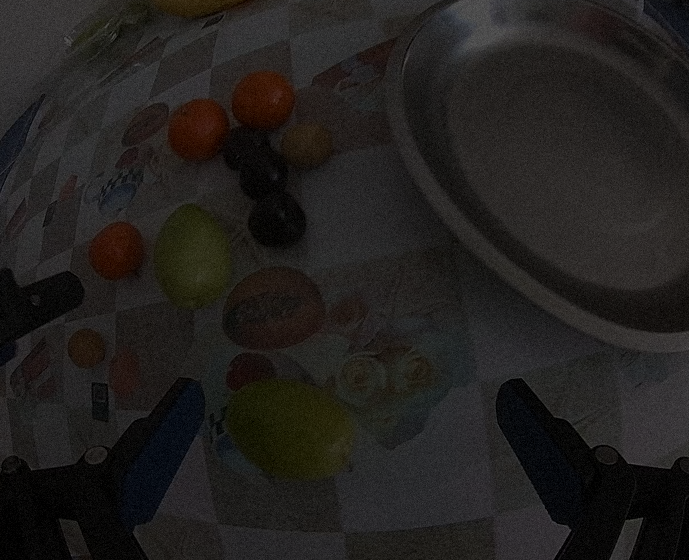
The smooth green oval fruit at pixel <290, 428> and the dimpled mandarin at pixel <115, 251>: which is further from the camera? The dimpled mandarin.
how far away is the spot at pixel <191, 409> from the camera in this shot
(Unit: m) About 0.096 metres.
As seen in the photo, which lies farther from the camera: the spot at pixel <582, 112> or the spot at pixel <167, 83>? The spot at pixel <167, 83>.
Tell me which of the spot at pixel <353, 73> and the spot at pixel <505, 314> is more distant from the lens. The spot at pixel <353, 73>.
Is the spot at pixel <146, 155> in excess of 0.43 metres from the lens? No.
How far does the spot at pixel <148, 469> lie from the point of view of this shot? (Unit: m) About 0.066 metres.
